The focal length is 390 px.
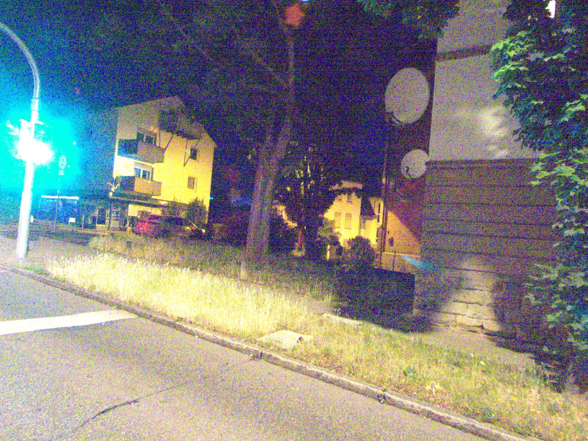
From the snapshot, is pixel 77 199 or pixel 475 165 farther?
pixel 77 199

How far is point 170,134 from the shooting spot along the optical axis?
33.6 meters

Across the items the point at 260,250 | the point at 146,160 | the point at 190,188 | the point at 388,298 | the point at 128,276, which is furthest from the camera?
the point at 190,188

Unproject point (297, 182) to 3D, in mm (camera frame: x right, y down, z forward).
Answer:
(185, -2012, 21327)

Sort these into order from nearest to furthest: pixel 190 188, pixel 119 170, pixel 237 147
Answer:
pixel 237 147 < pixel 119 170 < pixel 190 188

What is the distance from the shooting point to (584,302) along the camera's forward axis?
3.93 metres

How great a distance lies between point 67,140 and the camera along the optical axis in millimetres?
33495

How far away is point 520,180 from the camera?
6659mm

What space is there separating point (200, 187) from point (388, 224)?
20.8 m

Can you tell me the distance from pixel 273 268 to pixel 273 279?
133 centimetres

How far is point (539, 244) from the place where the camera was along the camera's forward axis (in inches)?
255

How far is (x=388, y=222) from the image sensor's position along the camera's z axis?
882 inches

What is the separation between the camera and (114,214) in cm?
3068

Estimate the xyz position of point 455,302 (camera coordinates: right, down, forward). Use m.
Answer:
(2.89, 1.41, 6.96)

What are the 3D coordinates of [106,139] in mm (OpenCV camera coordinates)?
(-14570, -6036, 29695)

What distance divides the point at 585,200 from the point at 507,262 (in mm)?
2878

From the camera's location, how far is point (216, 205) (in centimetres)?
5245

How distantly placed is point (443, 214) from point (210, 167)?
109 feet

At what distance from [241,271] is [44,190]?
103ft

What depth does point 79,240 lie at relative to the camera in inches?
555

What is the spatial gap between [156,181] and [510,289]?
94.9ft

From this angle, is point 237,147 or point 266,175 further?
point 237,147

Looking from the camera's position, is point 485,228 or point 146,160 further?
point 146,160
